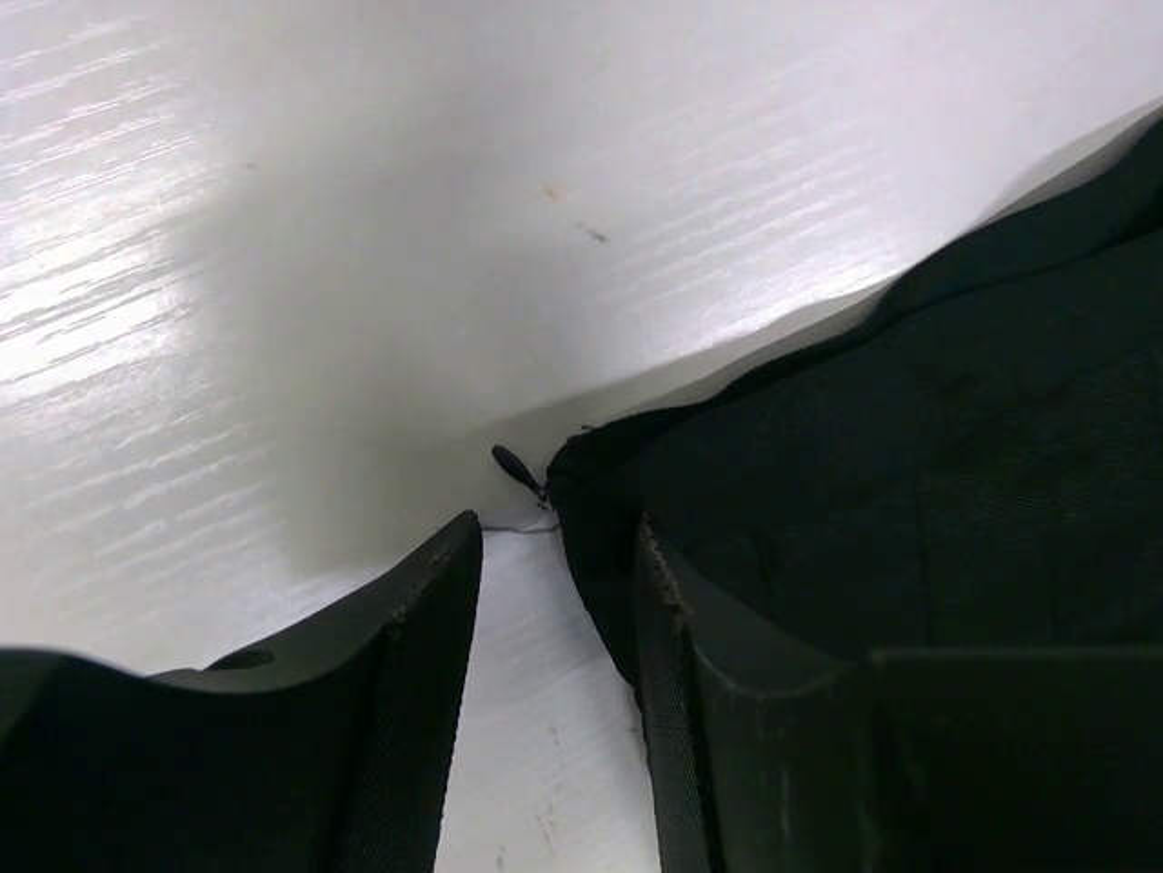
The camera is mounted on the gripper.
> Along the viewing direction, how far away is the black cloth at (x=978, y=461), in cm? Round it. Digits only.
18
